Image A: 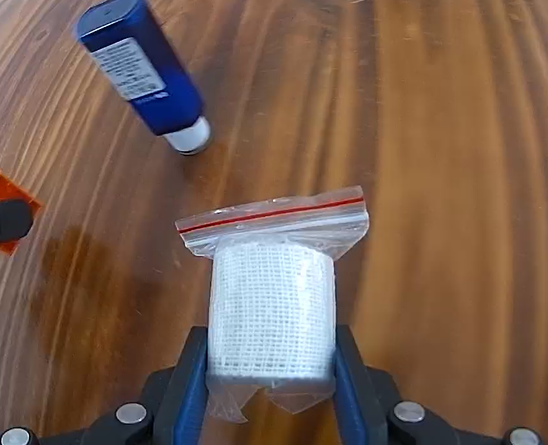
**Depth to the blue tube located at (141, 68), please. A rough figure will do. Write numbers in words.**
Thirteen centimetres.

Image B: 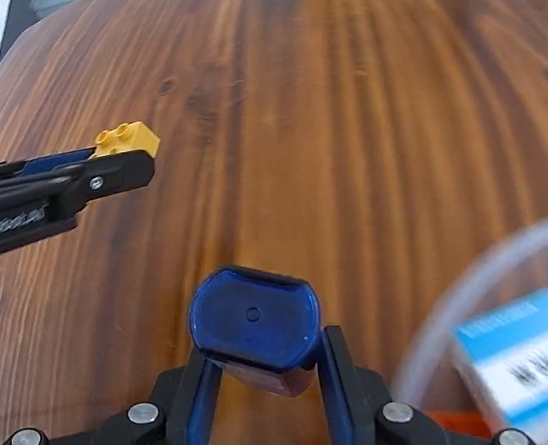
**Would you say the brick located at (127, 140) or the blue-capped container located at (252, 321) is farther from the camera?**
The brick.

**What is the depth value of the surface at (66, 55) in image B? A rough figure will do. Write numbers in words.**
Fifty centimetres.

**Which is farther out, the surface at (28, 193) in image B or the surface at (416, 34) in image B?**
The surface at (416, 34) in image B.

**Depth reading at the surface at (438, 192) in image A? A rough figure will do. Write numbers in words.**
Sixteen centimetres.

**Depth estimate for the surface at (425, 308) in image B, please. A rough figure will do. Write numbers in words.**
Nineteen centimetres.

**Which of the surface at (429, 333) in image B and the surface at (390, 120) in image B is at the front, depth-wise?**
The surface at (429, 333) in image B.

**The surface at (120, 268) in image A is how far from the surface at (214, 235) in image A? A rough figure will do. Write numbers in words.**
Eight centimetres.

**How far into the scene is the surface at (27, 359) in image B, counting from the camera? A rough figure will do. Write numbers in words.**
Twenty-five centimetres.

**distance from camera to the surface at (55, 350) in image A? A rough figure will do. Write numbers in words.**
Sixteen centimetres.

